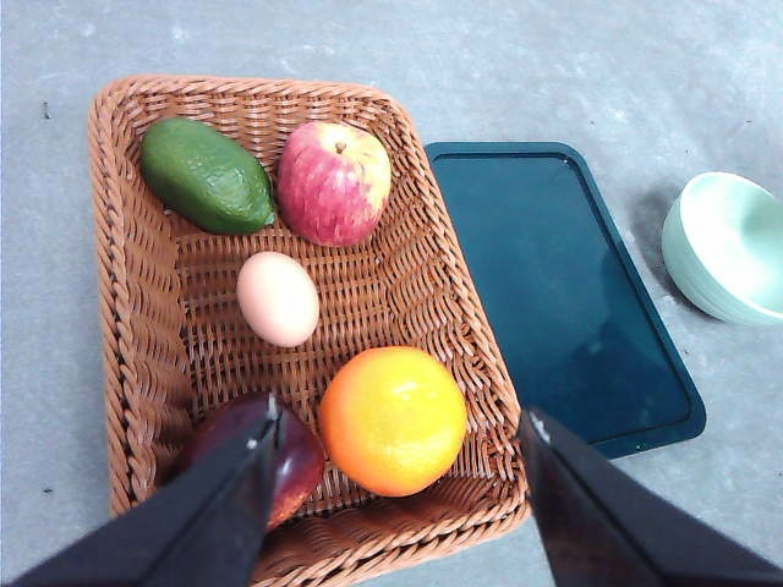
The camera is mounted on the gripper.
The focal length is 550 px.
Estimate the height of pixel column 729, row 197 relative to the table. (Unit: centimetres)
3.4 cm

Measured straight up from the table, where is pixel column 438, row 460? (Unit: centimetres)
6.4 cm

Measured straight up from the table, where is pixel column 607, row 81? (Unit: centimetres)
0.0 cm

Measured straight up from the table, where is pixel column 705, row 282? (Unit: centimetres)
3.6 cm

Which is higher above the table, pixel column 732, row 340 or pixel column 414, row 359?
Pixel column 414, row 359

